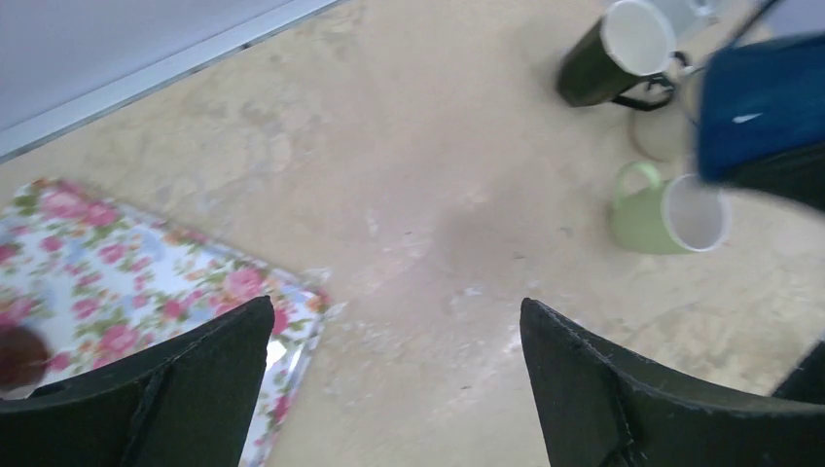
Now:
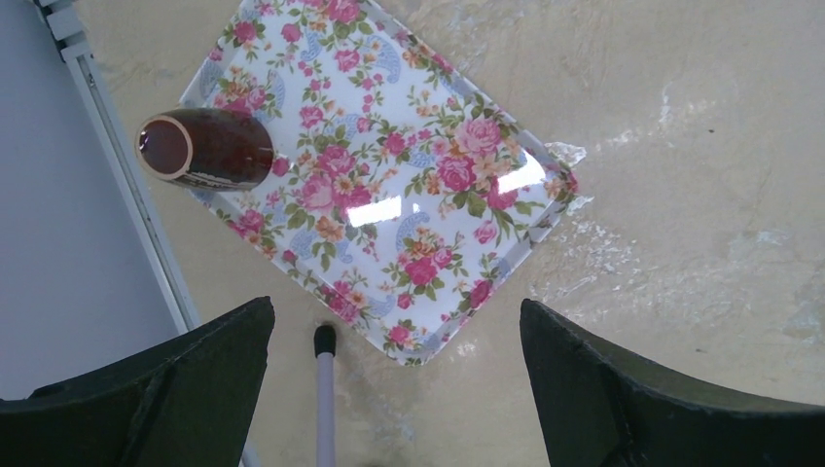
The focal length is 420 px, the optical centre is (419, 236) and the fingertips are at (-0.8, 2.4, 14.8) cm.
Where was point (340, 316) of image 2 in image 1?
out of view
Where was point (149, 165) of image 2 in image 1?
out of view
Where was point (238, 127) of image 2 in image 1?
[6, 340]
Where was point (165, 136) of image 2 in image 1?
out of view
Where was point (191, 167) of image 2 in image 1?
out of view
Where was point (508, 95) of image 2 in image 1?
[258, 246]
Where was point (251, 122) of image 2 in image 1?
[19, 330]
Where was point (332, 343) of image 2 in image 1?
out of view
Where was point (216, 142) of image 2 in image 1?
out of view
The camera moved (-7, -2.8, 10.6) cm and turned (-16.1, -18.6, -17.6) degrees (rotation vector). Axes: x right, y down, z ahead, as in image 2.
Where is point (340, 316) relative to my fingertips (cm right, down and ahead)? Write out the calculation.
Same point in image 1: out of view, so can't triangulate
Estimated depth ≈ 35.4 cm
Right of the camera = (x − centre x) × depth / focal length = (340 − 419) × 35.4 / 420 = -6.7 cm
Down from the camera = (y − centre y) × depth / focal length = (316 − 236) × 35.4 / 420 = 6.7 cm
Offset = (right, down, depth) − fingertips = (-6.7, 6.7, 35.4) − (-0.8, 2.4, 14.8) = (-5.9, 4.3, 20.6) cm
Between the fingers? no
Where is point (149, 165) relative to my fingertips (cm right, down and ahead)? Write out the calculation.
Same point in image 1: out of view, so can't triangulate
Estimated depth ≈ 27.2 cm
Right of the camera ≈ -17.7 cm
Down from the camera ≈ -4.7 cm
Offset = (right, down, depth) − fingertips = (-17.7, -4.7, 27.2) − (-0.8, 2.4, 14.8) = (-16.9, -7.1, 12.4) cm
Between the fingers? no
